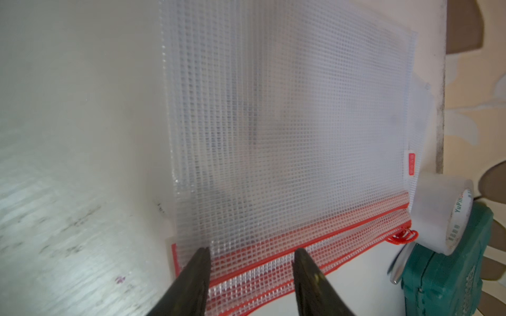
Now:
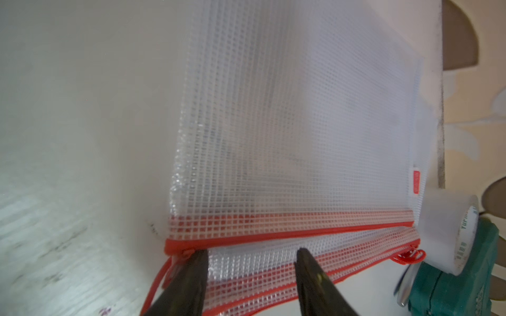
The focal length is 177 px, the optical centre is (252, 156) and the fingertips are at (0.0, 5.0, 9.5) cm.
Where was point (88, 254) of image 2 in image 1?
[103, 229]
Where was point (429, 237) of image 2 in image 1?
[422, 221]
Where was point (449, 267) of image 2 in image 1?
[441, 247]
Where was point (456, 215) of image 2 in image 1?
[450, 198]
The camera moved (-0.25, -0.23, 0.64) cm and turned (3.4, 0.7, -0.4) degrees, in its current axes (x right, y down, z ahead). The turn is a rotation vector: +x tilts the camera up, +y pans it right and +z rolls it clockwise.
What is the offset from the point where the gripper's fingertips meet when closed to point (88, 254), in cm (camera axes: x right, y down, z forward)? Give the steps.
Same point in image 1: (103, 229)
Lens distortion: small, but non-square pixels can throw off triangulation
Depth: about 8.0 cm
Right of the camera: about -7.5 cm
Down from the camera: about 4.2 cm
From the fingertips = (right, down, depth) - fingertips = (-7.5, 4.2, 8.0) - (0.0, 5.0, 9.5) = (-7.5, -0.8, -1.5) cm
Is that point where the fingertips would close? no
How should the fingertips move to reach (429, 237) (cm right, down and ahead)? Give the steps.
Same point in image 1: (422, 221)
Lens distortion: small
Corrected for the turn = (422, 221) rotated by (-3.4, -0.7, 0.4) degrees = (421, 234)
Disparity in x = 421 - 429 = -8 px, too small to triangulate
Depth: about 20.8 cm
Right of the camera: about 20.9 cm
Down from the camera: about 8.9 cm
From the fingertips = (right, down, depth) - fingertips = (20.9, 8.9, 20.8) - (0.0, 5.0, 9.5) = (20.9, 3.9, 11.3) cm
Is that point where the fingertips would close? no
